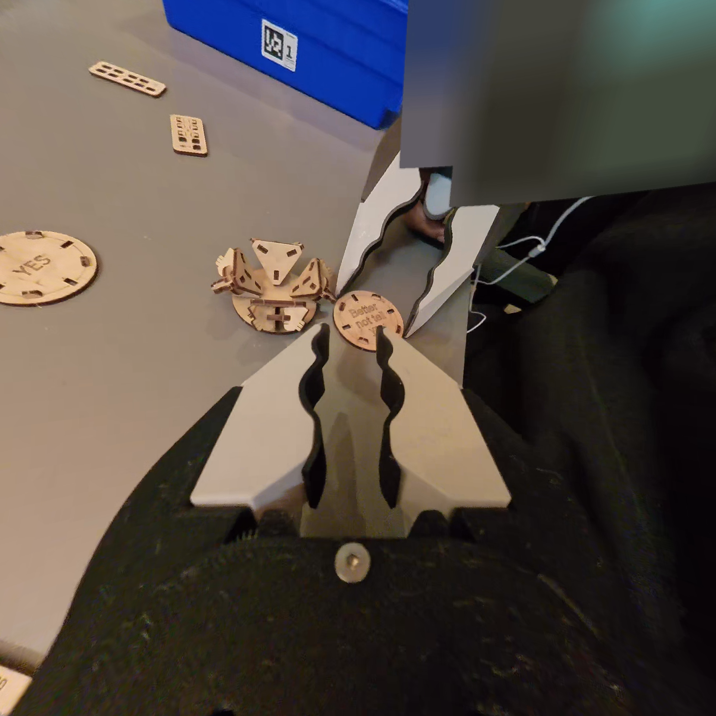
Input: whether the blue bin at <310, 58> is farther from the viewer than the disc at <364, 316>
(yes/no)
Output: yes
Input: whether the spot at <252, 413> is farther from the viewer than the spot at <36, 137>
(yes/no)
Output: no
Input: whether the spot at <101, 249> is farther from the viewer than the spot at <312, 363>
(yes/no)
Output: yes
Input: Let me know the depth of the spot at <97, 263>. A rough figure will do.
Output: about 7 inches
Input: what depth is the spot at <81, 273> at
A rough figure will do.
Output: about 7 inches
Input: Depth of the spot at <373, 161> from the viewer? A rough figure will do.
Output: about 8 inches
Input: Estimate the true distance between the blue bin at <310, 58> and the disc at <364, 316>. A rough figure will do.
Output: about 13 inches
